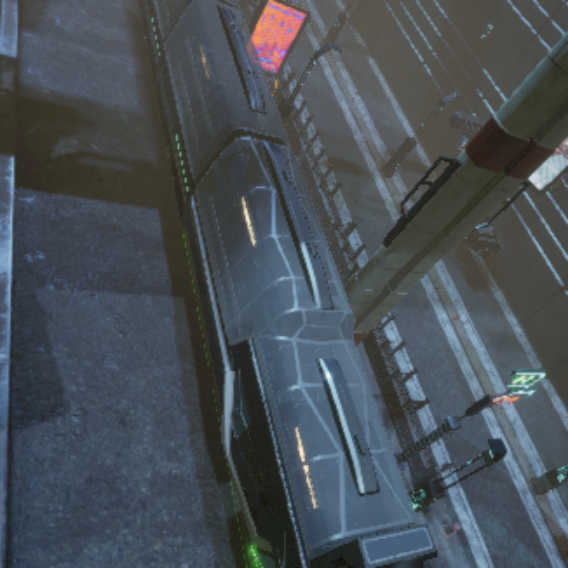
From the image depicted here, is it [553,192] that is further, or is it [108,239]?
[553,192]

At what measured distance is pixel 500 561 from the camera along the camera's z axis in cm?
1824

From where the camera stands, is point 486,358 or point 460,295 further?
point 460,295

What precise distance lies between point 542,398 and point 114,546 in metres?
19.2

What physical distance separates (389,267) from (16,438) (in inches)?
447

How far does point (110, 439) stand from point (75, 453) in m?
0.98

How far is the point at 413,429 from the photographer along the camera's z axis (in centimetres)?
1915

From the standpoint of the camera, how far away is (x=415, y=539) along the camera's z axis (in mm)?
11590

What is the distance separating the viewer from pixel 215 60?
20.9m

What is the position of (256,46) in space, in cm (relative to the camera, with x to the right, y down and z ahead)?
(-145, -1369, 3220)

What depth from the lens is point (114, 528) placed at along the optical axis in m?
14.8

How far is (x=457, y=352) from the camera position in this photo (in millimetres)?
23946

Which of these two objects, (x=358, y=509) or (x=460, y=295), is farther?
(x=460, y=295)

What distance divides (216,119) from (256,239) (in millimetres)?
6746

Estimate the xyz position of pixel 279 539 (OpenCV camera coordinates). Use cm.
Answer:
(-6, 580, 1273)

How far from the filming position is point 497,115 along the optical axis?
13.4 meters

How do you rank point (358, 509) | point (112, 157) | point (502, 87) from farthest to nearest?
point (502, 87) → point (112, 157) → point (358, 509)

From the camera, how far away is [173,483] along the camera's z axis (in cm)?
1619

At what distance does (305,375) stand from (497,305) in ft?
52.2

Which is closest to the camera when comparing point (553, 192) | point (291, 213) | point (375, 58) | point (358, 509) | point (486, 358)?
point (358, 509)

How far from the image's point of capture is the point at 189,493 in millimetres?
16206

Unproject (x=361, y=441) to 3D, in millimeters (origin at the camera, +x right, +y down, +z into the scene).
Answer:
(1806, 3598, 12650)

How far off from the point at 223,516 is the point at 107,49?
2225 cm
